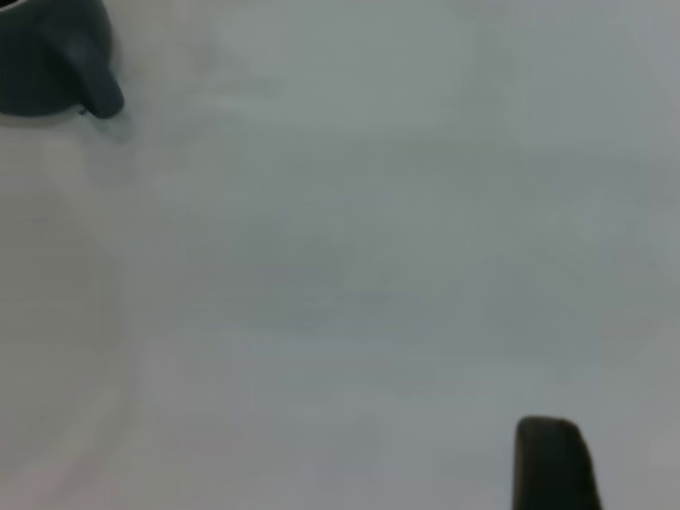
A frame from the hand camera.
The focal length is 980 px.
Query: In this picture, how far from the camera is the cup located at <15, 49>? Reply in plain English.
Result: It's roughly 53.6 centimetres from the lens.
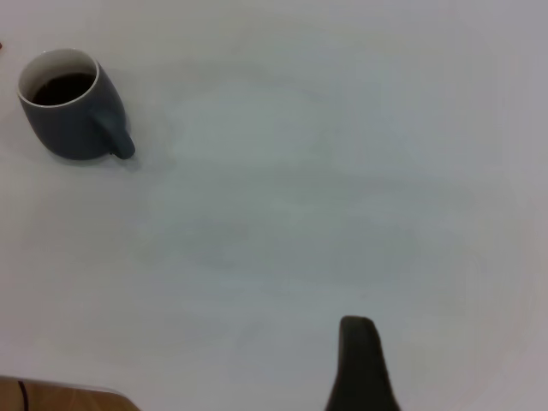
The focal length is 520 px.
Query: In this picture, how far from the camera is pixel <116, 259>? Reply in plain English.
Result: It's roughly 52.5 centimetres from the lens.
